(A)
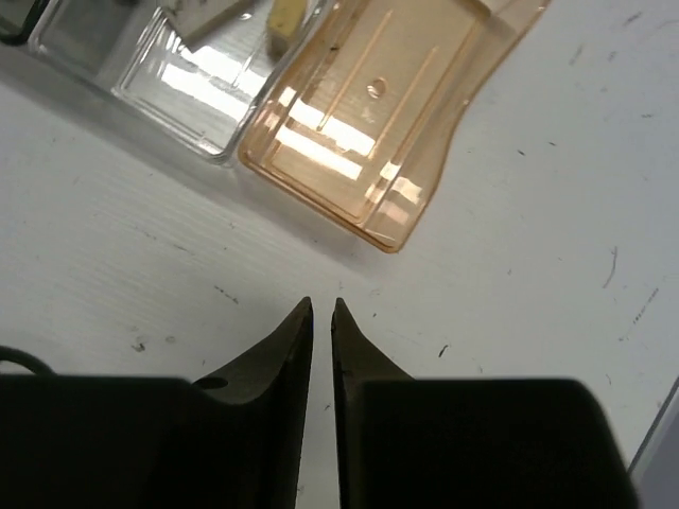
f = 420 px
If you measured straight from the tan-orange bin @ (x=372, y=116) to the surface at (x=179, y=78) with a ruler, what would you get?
0.105 m
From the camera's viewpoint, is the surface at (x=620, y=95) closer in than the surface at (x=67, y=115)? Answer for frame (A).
no
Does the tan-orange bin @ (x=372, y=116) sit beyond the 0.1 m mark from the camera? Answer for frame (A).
yes
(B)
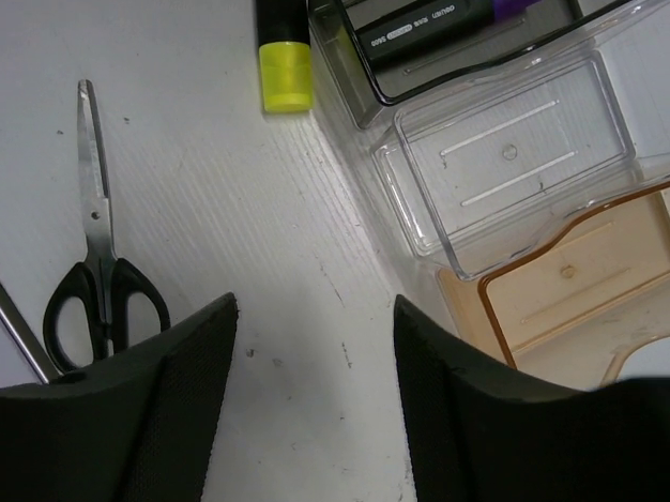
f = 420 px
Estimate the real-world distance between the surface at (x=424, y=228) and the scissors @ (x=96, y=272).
0.183 m
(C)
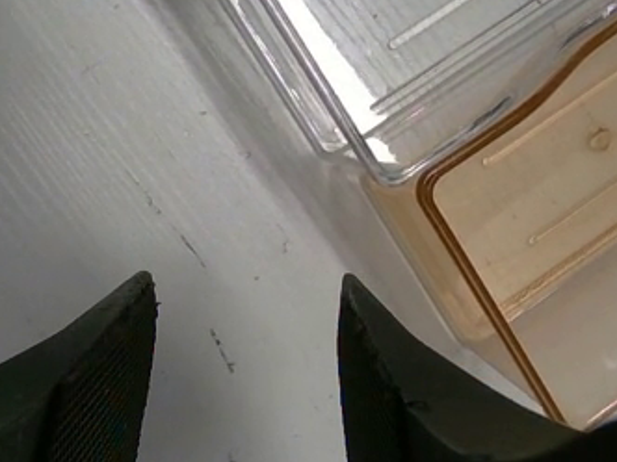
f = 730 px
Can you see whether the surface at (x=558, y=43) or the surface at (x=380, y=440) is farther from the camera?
the surface at (x=558, y=43)
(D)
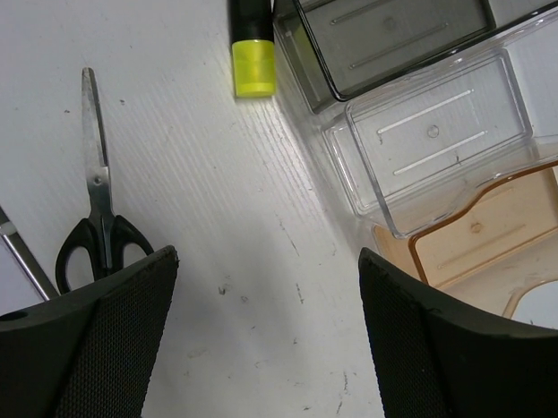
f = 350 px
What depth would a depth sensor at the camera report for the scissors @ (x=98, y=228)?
0.230 m
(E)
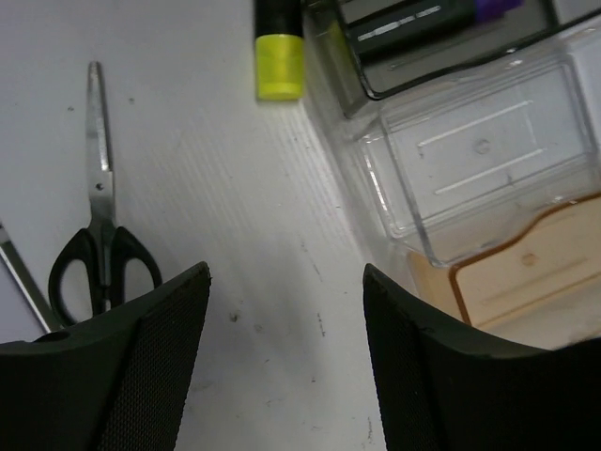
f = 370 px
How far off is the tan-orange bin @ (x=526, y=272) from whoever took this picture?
0.244 m
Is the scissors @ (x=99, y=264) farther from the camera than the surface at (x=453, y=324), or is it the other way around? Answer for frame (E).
the scissors @ (x=99, y=264)
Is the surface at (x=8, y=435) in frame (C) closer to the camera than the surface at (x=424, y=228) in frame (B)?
yes
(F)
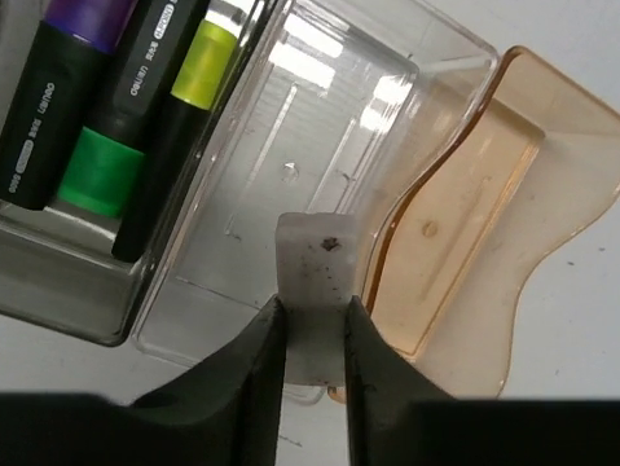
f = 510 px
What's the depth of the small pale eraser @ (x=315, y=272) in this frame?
0.135 m
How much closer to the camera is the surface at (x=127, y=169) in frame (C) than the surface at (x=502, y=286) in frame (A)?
0.042 m
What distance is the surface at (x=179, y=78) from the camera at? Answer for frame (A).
0.216 m
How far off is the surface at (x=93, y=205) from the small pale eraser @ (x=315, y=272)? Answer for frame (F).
0.125 m
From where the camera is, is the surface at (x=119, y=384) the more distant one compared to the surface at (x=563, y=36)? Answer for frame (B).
no
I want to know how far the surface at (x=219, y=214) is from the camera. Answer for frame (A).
0.229 m
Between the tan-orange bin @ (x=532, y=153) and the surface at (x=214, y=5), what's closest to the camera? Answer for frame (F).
the surface at (x=214, y=5)
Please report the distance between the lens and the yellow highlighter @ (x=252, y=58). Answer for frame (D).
0.222 m
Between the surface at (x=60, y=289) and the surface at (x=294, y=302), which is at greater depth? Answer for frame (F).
the surface at (x=60, y=289)
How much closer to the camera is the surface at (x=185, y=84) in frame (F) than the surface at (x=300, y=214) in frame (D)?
0.045 m
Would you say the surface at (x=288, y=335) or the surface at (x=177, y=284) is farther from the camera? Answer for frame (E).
the surface at (x=288, y=335)
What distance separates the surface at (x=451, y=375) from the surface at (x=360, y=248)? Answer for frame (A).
0.101 m
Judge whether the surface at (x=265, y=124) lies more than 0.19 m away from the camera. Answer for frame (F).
yes
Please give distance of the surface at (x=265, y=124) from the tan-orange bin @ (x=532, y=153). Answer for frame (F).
0.144 m
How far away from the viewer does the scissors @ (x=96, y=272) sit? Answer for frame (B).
0.222 m
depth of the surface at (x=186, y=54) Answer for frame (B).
0.225 m
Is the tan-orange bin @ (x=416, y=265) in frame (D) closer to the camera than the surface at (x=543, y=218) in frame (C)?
yes
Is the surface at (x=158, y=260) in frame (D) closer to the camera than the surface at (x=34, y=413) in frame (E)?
no
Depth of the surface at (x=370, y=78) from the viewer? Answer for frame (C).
0.232 m
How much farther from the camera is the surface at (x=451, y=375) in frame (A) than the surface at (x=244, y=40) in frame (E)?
0.049 m
